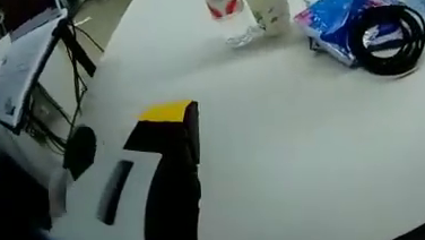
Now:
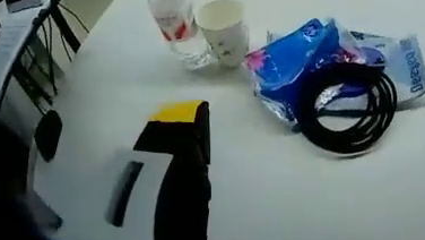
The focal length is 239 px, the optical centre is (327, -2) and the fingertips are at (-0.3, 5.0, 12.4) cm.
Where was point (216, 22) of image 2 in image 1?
out of view
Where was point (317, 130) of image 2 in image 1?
[371, 60]
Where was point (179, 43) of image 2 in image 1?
[227, 20]
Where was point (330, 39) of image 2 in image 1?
out of view
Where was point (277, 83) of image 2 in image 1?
[329, 30]
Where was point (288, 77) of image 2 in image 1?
[337, 24]
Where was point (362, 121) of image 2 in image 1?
[402, 48]
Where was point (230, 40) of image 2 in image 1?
[278, 6]
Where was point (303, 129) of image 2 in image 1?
[360, 62]
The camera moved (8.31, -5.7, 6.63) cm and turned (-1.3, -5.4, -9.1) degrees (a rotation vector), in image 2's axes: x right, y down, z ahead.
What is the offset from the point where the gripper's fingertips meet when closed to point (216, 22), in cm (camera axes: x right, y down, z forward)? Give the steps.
Same point in image 1: out of view, so can't triangulate
Estimated depth ≈ 28.7 cm
Right of the camera ≈ -14.5 cm
Down from the camera ≈ 3.1 cm
Offset = (right, down, depth) − fingertips = (-14.5, 3.1, 28.7) − (-0.3, 5.0, 12.4) = (-14.2, -1.9, 16.3) cm
If I closed now, would that point be between the fingertips? no
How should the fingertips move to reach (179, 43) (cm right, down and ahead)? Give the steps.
Same point in image 1: (227, 20)
Lens distortion: too large to triangulate
Estimated depth ≈ 27.1 cm
Right of the camera ≈ -19.9 cm
Down from the camera ≈ 6.1 cm
Offset = (right, down, depth) − fingertips = (-19.9, 6.1, 27.1) − (-0.3, 5.0, 12.4) = (-19.6, 1.1, 14.7) cm
If I closed now, would that point be between the fingertips? no
